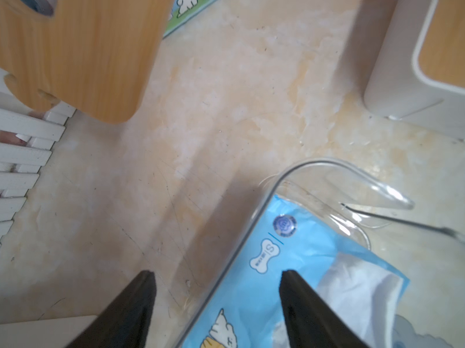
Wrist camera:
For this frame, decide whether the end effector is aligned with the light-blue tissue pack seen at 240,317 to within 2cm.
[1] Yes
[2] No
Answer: 2
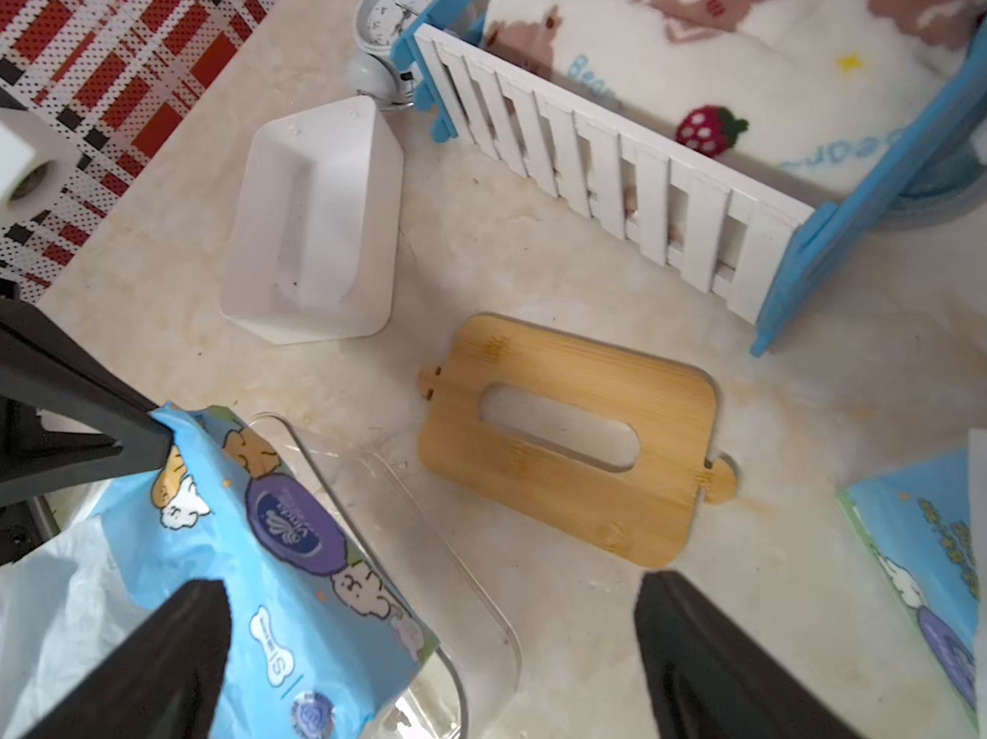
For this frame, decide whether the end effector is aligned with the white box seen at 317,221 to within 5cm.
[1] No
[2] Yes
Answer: 1
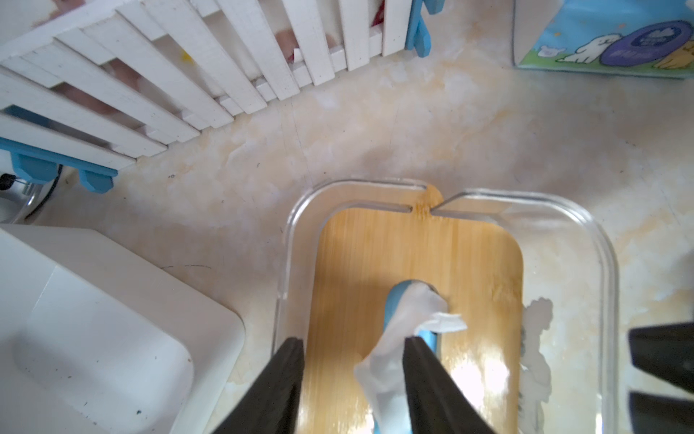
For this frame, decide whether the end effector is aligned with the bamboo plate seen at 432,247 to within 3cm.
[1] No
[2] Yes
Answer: 1
